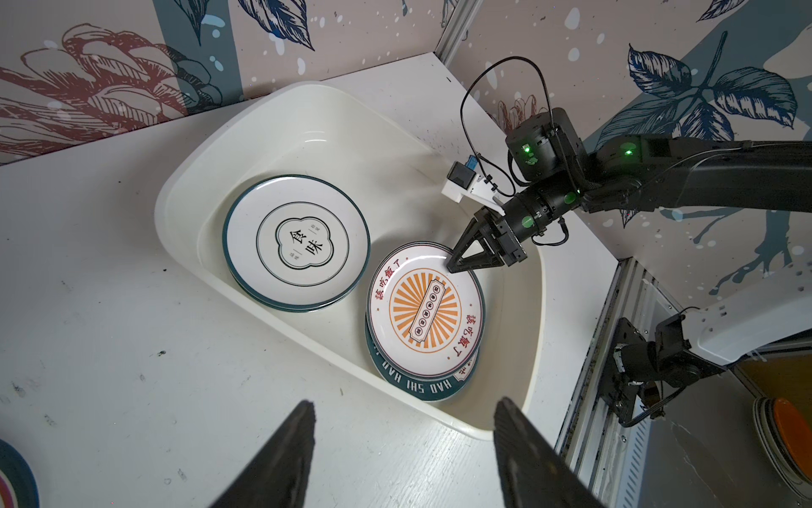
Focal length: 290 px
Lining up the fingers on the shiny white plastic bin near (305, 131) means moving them 6 inches left and 2 inches up.
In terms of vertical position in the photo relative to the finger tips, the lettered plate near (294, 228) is further up.
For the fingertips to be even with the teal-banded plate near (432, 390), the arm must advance 8 inches.
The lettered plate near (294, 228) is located 13 inches from the end effector's fingertips.
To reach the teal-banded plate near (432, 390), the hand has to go right.
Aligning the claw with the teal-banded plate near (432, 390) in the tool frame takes 2 inches right and 9 inches down.
